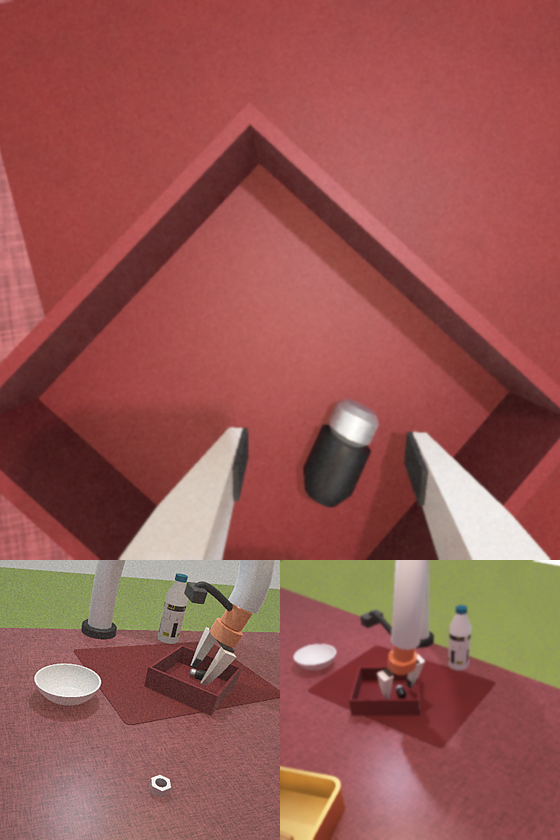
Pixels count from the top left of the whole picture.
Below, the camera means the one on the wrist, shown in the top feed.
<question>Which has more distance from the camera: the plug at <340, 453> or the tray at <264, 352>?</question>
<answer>The tray is more distant.</answer>
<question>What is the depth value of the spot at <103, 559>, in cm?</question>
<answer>Its depth is about 13.4 centimetres.</answer>
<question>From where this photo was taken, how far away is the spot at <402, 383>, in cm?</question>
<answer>I'd say 17.2 centimetres.</answer>
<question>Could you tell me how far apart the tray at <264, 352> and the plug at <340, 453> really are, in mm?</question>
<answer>It comes to 51 millimetres.</answer>
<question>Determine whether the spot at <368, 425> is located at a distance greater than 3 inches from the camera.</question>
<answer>Yes.</answer>
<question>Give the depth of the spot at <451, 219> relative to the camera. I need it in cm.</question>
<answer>Roughly 17.7 centimetres.</answer>
